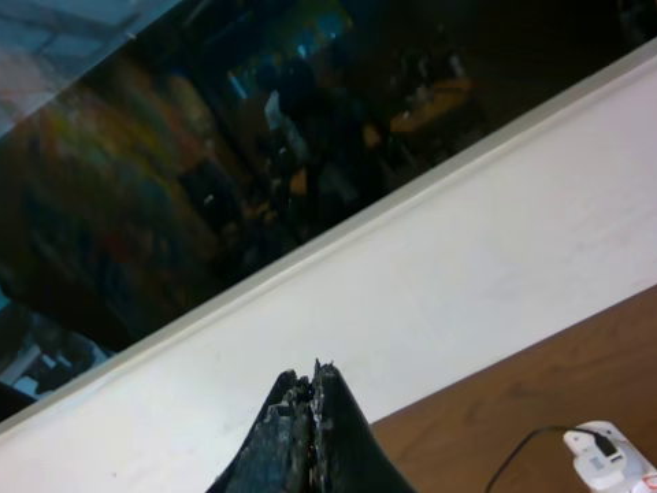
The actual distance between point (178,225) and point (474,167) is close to 524 mm.
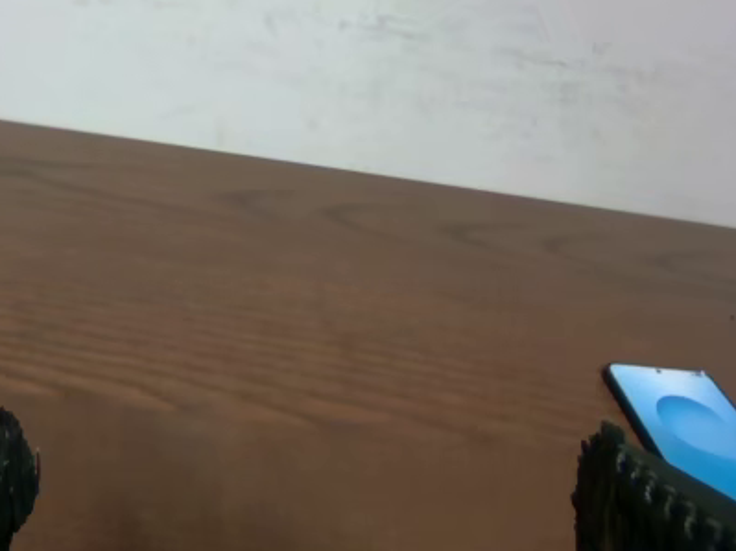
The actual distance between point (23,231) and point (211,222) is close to 142 mm.
